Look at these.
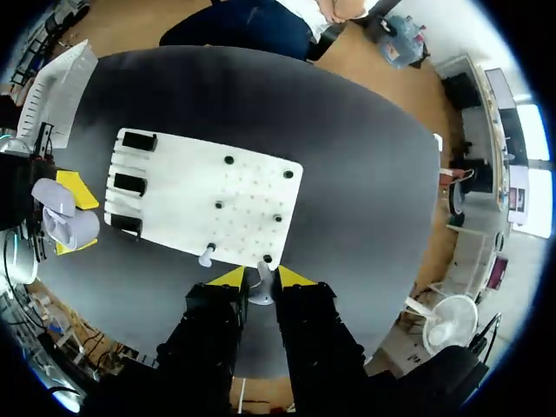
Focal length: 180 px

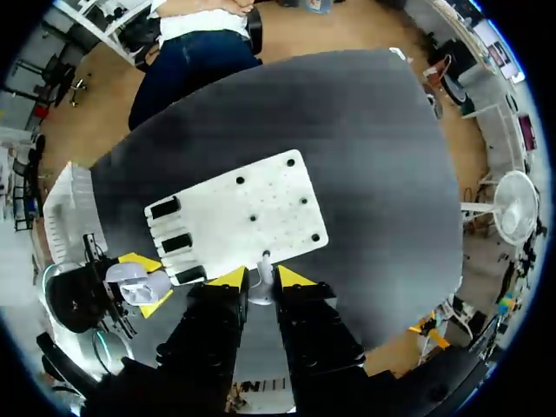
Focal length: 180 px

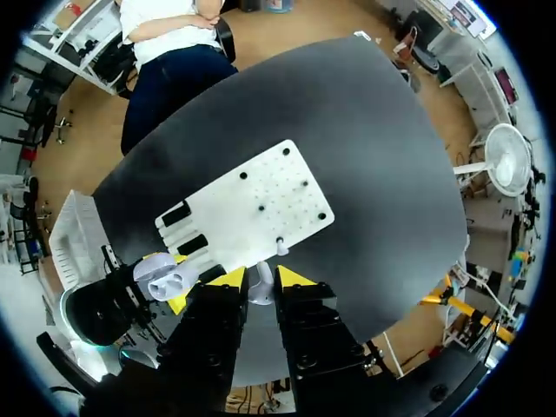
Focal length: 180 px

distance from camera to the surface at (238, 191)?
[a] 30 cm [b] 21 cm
a
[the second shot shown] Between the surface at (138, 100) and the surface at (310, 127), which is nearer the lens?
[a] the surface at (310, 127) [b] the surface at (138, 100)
a
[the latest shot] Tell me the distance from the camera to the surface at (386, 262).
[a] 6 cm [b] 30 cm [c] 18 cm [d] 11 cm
b
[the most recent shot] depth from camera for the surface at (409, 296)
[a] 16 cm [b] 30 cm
b
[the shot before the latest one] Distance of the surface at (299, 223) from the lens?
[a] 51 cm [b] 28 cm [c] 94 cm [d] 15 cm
b
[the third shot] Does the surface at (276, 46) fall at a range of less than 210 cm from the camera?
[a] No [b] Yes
b
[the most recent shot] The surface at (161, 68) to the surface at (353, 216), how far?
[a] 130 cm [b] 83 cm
b
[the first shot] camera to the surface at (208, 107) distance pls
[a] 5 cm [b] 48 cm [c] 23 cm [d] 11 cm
c
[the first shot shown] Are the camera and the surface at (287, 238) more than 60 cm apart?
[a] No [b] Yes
a
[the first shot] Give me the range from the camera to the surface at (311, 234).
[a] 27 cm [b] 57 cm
a
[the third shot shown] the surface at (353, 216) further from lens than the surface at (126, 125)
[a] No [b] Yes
a
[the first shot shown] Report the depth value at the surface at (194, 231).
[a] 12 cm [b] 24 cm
b
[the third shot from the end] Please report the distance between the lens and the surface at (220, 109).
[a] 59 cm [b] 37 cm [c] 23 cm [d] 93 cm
c
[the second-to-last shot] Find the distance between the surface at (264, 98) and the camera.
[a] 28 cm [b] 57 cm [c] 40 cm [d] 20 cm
a
